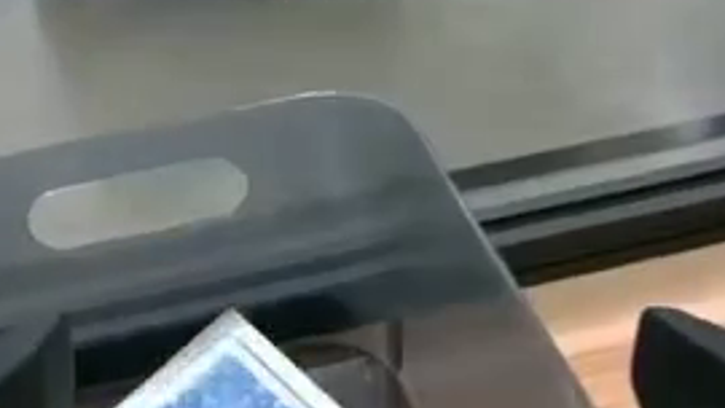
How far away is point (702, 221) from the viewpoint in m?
0.287

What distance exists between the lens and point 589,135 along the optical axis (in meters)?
1.788

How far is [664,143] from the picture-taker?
1756 millimetres

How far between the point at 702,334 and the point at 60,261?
164 mm

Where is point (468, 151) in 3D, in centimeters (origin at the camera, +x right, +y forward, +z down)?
(20.6, 177.1, -10.5)

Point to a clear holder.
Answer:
[218, 226]

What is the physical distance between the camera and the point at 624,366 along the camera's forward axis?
0.248 meters

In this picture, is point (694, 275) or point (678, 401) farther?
point (694, 275)

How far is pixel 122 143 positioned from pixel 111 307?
0.150 feet

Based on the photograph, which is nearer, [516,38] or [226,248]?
[226,248]

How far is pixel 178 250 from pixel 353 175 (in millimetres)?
50

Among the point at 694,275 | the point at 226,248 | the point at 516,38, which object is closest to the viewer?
the point at 226,248

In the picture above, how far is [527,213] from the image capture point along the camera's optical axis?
11.06 inches

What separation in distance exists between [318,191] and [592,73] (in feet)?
6.066

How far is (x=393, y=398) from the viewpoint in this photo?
0.242 metres

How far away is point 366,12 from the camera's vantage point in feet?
7.520

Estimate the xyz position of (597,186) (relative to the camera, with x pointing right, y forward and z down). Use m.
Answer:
(0.074, 0.287, -0.006)

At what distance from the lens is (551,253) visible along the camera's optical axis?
0.910ft
